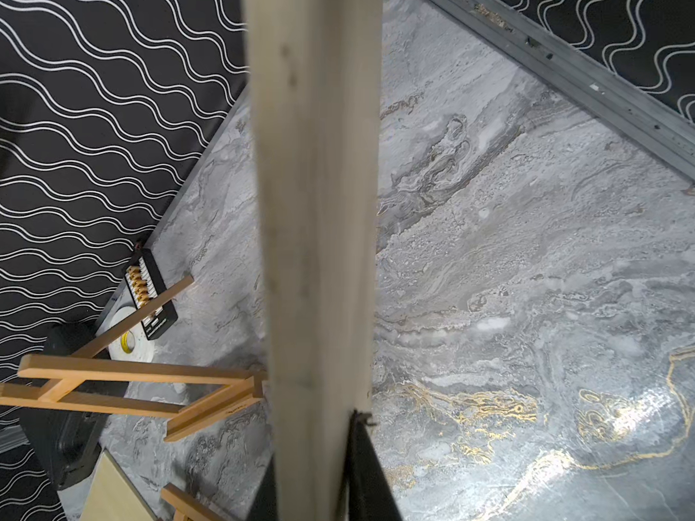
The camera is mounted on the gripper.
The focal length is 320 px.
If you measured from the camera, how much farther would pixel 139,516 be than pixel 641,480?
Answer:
Roughly 10in.
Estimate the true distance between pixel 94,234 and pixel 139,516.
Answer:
Roughly 19in.
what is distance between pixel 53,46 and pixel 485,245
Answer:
Roughly 21in.
